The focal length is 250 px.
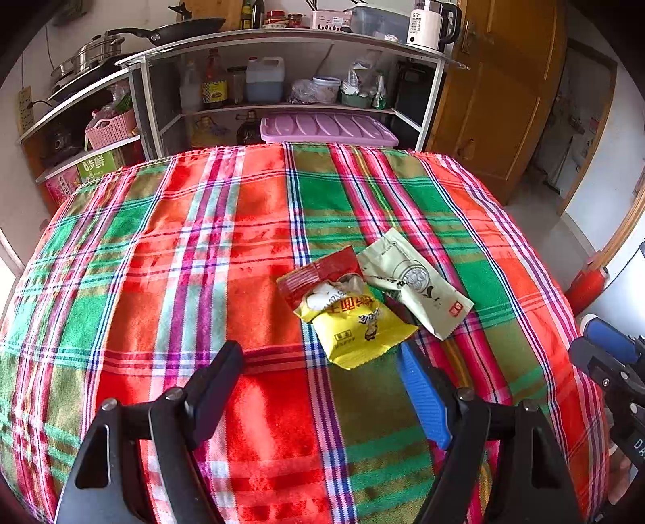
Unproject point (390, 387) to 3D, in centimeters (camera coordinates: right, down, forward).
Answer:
(3.6, 5.6, 11.3)

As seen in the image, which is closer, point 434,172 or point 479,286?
point 479,286

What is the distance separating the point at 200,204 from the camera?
0.184 m

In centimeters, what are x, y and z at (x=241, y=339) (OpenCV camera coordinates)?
(-4.0, 3.3, 12.2)

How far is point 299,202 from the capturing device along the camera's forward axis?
19.2 cm

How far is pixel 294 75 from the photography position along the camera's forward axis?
0.866 metres

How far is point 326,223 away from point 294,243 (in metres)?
0.033

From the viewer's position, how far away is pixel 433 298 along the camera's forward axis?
0.149 m

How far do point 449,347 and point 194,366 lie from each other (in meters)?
0.142

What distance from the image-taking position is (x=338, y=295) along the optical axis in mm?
119

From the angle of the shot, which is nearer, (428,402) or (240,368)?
(428,402)

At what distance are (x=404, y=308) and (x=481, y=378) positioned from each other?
2.58 inches

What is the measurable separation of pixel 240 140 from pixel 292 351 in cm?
116.3

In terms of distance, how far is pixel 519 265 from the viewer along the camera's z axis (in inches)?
7.00

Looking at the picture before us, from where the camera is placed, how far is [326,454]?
8.9 cm

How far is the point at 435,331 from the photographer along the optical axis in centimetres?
11.2

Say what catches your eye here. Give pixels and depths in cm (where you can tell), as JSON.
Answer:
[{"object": "metal shelf rack", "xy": [282, 44]}, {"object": "pale green packet", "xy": [415, 286]}, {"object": "pink-lidded box", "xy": [327, 129], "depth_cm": 83.7}, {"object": "plaid-covered table", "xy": [161, 282], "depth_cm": 13.7}]

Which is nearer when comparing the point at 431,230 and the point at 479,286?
the point at 479,286
